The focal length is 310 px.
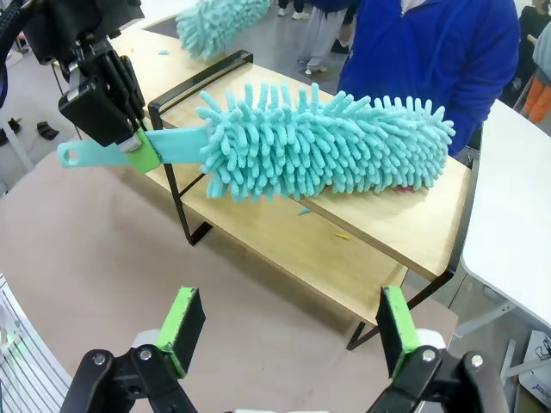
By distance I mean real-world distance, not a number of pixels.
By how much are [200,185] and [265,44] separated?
2811mm

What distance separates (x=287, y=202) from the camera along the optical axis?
0.545 meters

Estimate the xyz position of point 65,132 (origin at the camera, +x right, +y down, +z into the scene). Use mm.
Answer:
(-1732, -658, 2096)

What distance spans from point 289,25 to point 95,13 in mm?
3687

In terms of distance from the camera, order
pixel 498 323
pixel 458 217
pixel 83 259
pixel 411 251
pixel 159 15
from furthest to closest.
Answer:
pixel 498 323, pixel 159 15, pixel 83 259, pixel 458 217, pixel 411 251

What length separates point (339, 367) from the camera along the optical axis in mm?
532

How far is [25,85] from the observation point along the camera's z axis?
258.9 cm

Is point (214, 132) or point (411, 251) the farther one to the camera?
point (411, 251)

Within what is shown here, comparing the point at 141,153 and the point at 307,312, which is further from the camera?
the point at 307,312

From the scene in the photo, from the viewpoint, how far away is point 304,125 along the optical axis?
10.18 inches

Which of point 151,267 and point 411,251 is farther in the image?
point 151,267

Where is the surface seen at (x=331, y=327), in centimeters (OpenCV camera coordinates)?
(11.0, 22.7, 58.0)

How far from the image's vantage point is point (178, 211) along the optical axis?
56.4cm

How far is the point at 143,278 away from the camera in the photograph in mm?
607

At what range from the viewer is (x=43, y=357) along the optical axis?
58.2 cm

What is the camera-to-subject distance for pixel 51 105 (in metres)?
2.340

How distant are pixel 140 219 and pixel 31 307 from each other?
350 millimetres

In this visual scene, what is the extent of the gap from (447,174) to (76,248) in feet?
2.493

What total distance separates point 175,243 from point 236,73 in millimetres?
388

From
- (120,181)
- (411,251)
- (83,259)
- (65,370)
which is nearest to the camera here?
(411,251)

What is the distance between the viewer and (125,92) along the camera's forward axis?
0.668 feet

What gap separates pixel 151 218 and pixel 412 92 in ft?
2.090

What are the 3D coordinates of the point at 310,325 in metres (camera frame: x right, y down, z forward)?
(0.067, 0.221, 0.580)
